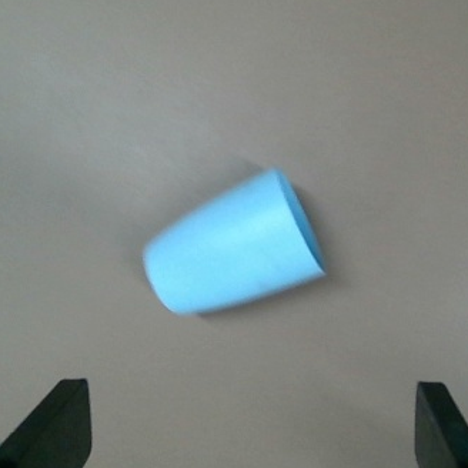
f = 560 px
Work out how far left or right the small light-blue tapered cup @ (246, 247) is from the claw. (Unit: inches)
left 0.7 inches

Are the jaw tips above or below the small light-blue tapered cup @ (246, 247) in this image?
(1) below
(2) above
(1)

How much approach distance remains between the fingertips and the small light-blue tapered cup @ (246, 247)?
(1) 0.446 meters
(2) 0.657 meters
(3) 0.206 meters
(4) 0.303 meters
(3)

